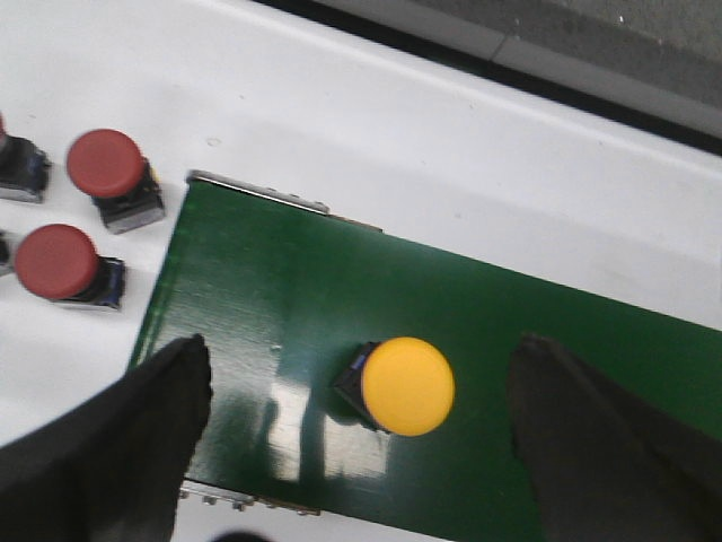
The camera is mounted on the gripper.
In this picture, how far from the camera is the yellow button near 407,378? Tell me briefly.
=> Approximately 20.6 cm.
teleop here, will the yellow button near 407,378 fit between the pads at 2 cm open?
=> no
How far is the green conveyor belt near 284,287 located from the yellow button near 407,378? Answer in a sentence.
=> That's roughly 11.1 cm.
